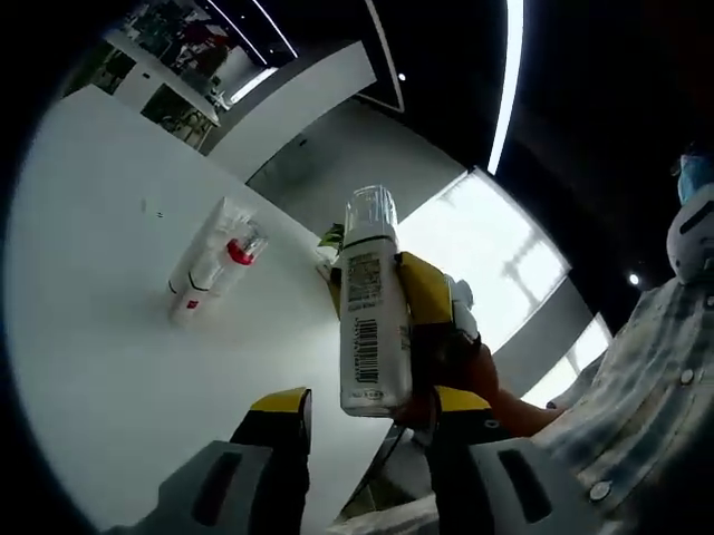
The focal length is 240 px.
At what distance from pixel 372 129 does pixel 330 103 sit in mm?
799

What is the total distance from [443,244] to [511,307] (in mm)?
1024

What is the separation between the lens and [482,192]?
2431 mm

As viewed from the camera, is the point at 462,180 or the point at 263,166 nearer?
the point at 462,180

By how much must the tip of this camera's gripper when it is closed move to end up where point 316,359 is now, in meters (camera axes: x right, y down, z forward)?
(-0.114, 0.126, 0.387)

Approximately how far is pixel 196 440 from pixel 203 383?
8.0 cm

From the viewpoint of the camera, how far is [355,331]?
0.097 metres

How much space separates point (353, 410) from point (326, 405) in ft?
1.243

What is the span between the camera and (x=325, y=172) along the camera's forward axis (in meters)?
2.835

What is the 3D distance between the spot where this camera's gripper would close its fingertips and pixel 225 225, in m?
0.225

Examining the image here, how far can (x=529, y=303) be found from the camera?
213.9cm

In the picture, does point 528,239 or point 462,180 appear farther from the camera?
point 462,180

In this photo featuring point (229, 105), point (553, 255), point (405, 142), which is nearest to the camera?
point (553, 255)

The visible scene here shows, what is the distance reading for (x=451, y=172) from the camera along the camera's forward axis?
2.510m

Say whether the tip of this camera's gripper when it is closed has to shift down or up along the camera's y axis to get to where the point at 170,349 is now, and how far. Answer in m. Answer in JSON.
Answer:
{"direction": "down", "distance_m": 0.032}

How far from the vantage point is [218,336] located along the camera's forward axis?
0.993ft

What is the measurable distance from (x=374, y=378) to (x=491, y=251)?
2646 millimetres

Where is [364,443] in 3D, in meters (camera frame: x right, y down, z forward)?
(-0.006, 0.327, 0.401)

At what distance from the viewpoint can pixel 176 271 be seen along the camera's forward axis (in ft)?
0.765

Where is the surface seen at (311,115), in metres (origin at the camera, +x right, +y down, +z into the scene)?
(-0.649, -1.955, 2.196)

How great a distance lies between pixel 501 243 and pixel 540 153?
1126 mm

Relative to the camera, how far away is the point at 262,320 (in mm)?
441

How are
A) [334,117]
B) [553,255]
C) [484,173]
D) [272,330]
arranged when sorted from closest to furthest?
[272,330], [553,255], [484,173], [334,117]

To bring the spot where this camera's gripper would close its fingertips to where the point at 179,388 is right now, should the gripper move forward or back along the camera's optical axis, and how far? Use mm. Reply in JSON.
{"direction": "forward", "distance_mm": 60}

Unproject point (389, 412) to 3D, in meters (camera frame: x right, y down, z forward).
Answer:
(0.010, 0.056, 0.090)

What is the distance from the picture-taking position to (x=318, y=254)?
1.295 meters

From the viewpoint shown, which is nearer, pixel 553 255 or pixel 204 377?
pixel 204 377
